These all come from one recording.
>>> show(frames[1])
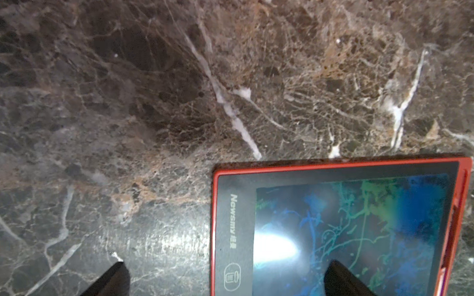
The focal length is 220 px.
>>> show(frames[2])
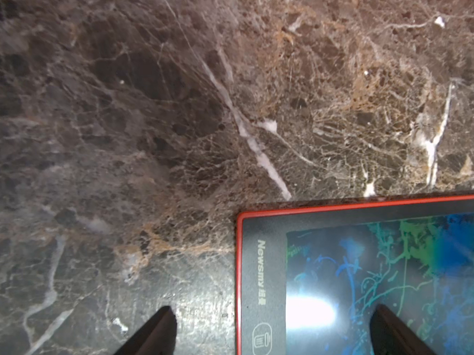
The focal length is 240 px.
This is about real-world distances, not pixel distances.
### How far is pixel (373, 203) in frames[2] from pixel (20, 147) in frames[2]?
184 millimeters

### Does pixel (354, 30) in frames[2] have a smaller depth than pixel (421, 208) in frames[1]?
yes

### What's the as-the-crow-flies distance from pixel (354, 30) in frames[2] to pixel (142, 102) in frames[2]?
128 millimeters

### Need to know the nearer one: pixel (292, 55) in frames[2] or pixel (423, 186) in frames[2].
pixel (292, 55) in frames[2]

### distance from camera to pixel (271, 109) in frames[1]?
145 millimeters

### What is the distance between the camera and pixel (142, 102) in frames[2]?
127 millimeters

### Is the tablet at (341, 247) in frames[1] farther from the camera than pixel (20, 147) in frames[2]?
yes

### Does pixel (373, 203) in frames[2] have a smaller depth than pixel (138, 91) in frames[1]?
no

